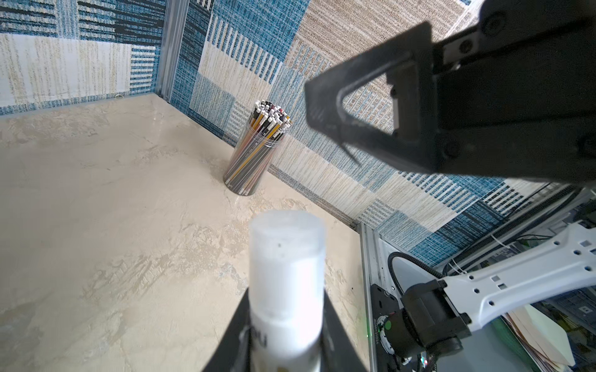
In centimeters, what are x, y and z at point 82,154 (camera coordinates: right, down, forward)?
(-34.7, -4.0, 35.5)

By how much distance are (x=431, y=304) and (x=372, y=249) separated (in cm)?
26.9

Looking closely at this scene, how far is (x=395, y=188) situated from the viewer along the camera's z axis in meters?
0.59

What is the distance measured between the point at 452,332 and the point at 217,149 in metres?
0.56

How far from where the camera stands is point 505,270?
0.980 ft

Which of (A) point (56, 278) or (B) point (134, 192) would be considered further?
(B) point (134, 192)

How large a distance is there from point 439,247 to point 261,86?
69.6 cm

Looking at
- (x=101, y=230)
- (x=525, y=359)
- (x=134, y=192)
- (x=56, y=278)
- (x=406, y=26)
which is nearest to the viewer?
(x=56, y=278)

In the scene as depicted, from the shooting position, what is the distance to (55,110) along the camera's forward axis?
38.8 centimetres

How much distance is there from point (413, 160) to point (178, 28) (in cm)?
68.2

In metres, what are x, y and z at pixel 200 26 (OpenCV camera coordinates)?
(-0.224, -0.376, 0.547)

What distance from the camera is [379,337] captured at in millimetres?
384

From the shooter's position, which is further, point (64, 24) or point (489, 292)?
point (64, 24)

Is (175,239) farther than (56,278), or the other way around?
(175,239)

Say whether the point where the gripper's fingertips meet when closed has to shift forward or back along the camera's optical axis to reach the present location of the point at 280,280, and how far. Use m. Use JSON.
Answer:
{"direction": "back", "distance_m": 0.034}

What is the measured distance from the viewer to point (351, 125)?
8.2 cm

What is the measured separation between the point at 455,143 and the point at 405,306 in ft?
1.14

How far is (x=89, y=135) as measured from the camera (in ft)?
1.27

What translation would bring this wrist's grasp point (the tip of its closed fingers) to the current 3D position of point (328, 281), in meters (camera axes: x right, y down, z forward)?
(0.089, 0.147, 0.337)

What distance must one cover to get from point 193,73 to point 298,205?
46.7 centimetres

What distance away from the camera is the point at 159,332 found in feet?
0.81

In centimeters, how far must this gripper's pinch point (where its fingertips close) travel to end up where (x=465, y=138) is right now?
10.7

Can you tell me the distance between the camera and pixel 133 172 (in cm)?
38.2

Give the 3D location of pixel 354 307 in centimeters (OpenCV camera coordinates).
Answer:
(13.6, 23.9, 41.5)

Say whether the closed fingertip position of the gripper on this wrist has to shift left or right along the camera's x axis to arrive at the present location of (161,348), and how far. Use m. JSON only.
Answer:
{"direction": "left", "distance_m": 0.141}

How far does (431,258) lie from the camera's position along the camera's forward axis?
2.177ft

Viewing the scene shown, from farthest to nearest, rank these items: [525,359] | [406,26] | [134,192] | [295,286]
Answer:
1. [525,359]
2. [406,26]
3. [134,192]
4. [295,286]
